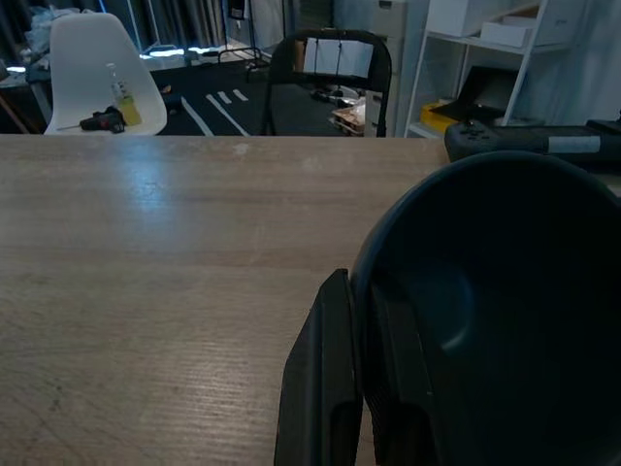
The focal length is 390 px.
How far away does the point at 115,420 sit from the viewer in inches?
6.62

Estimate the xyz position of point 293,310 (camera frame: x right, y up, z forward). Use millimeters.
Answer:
(-10, -45, 218)

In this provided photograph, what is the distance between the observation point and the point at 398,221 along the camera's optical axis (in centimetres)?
9.2

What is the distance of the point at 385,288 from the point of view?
0.084 metres

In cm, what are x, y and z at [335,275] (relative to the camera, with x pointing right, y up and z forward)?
(0.6, -1.1, 9.1)

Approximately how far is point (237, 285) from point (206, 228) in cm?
7.3

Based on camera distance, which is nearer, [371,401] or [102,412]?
[371,401]

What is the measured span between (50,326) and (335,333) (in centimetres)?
20.7

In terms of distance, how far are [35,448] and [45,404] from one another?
21 millimetres

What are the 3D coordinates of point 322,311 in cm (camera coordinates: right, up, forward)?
(0.2, -1.7, 8.0)

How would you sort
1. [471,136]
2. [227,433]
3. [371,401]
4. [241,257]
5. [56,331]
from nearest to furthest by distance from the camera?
[371,401] → [227,433] → [56,331] → [241,257] → [471,136]

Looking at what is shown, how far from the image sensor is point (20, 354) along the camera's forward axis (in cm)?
20.1

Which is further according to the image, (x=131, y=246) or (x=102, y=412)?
(x=131, y=246)

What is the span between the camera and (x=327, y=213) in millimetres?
307

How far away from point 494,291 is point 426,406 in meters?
0.093

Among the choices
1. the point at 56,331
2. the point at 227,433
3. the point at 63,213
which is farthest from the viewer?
the point at 63,213

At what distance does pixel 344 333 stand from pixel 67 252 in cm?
26.5

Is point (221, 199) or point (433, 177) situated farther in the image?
point (221, 199)

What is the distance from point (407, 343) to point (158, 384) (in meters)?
0.149

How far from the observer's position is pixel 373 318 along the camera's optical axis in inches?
3.17

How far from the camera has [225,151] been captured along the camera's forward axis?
0.420 metres

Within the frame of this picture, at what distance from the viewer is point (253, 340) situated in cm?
20.2

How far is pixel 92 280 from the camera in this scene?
0.812 ft
